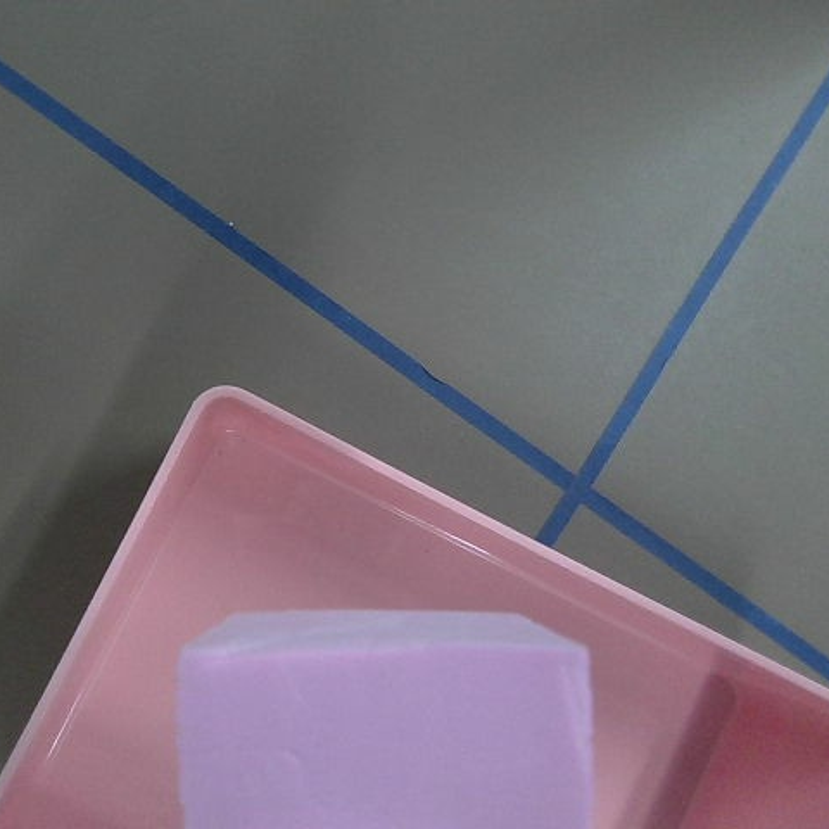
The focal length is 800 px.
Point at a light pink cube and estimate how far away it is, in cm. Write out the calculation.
Position in the image: (325, 717)
Endpoints: (178, 720), (591, 720)
Apparent span = 591 - 178 = 413 px
Actual span ~ 6.1 cm
Distance from the camera = focal length * actual span / apparent span = 800 * 6.1 / 413 = 11.8 cm
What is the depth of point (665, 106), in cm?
43.9
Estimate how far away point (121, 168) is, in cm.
40.5
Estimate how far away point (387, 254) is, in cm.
41.7
